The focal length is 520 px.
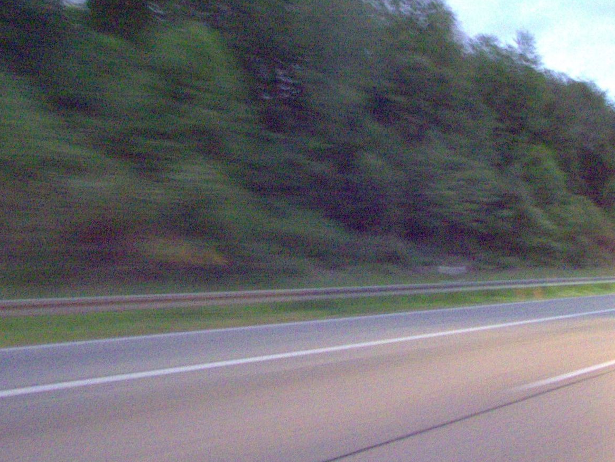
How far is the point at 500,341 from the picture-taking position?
9477 millimetres

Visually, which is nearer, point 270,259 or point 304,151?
point 270,259

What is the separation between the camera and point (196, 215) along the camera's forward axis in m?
22.2

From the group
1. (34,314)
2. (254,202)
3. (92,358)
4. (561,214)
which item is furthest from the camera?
(561,214)

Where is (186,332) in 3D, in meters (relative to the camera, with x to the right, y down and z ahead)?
(-2.58, 2.11, 11.56)

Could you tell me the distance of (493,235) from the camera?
3819 cm

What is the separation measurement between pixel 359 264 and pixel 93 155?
13810 millimetres

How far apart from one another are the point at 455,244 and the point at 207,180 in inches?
833

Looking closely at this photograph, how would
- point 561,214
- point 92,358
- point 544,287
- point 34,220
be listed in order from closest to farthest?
point 92,358, point 34,220, point 544,287, point 561,214

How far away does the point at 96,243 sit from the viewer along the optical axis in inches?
933

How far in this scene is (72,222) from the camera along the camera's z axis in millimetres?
18528

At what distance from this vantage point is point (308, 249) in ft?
87.0

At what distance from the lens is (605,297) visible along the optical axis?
21061 mm

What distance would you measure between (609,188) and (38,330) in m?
59.3

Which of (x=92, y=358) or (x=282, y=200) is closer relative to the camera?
(x=92, y=358)

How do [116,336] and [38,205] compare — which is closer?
[116,336]

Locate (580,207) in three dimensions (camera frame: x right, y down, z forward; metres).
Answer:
(23.08, -1.96, 42.34)

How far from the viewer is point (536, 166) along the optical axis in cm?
4823

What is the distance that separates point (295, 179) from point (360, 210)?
4.48 meters

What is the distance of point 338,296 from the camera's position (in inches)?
597

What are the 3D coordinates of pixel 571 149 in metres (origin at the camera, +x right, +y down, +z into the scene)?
(28.82, -8.61, 55.08)

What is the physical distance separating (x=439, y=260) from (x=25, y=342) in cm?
2818

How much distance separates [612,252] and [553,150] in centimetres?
1096
